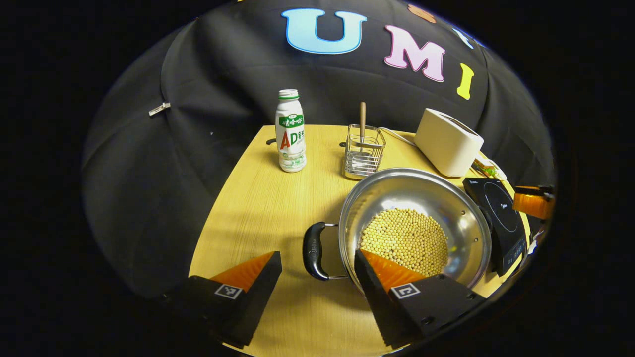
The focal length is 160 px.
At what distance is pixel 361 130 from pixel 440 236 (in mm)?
311

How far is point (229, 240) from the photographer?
21.1 cm

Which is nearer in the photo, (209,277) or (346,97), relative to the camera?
(209,277)

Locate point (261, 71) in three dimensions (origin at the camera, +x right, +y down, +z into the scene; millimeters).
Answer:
(-216, -460, 418)

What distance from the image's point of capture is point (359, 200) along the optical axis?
8.85 inches

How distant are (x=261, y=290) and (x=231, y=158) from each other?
2.352ft

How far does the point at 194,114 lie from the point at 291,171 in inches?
19.94

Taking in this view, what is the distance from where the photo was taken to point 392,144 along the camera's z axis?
0.509 metres

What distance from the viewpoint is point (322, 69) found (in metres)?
0.472

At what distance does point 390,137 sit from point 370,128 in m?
0.249

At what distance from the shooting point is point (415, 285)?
6.3 centimetres

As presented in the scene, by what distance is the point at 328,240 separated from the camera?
23.6cm

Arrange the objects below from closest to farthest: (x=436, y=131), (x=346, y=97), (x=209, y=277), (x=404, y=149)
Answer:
1. (x=209, y=277)
2. (x=436, y=131)
3. (x=404, y=149)
4. (x=346, y=97)

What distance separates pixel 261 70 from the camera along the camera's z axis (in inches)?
16.30

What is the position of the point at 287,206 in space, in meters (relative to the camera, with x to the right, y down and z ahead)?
(-0.060, 0.050, 0.282)

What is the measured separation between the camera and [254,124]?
0.579 m

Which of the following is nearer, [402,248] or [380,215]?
[402,248]

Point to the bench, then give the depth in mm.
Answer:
[268, 199], 291 mm
